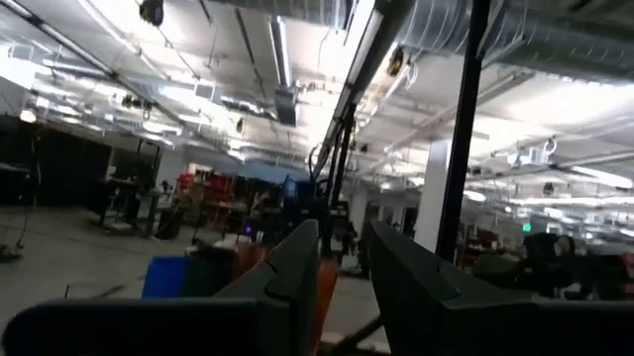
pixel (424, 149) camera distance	590 cm
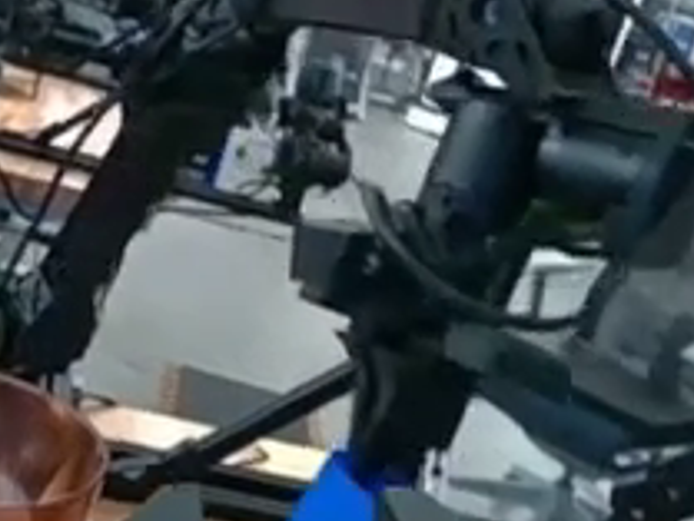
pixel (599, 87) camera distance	57 cm
